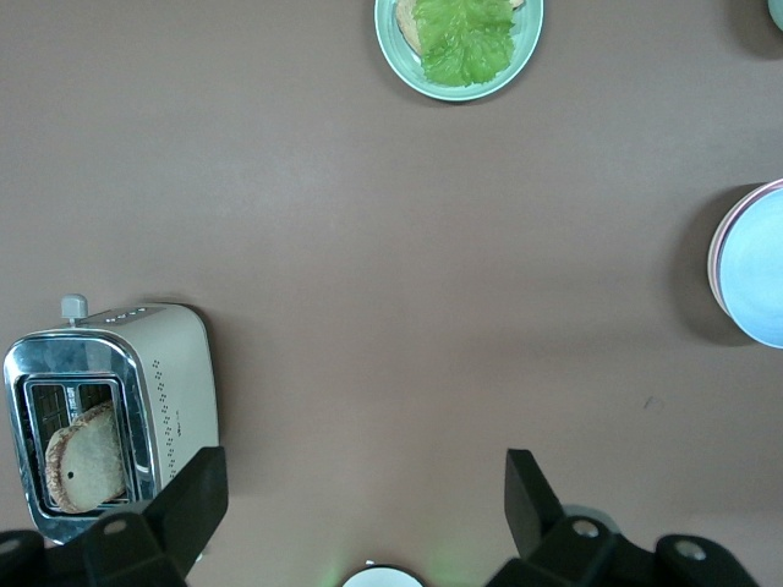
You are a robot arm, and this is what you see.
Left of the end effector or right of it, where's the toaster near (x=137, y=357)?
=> From what I can see, left.
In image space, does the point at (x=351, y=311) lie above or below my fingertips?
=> In the 2D image, the point at (x=351, y=311) is above the fingertips.
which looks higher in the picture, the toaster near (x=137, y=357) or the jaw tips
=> In the picture, the toaster near (x=137, y=357) appears higher than the jaw tips.
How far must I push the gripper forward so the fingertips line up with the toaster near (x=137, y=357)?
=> 326 millimetres forward.
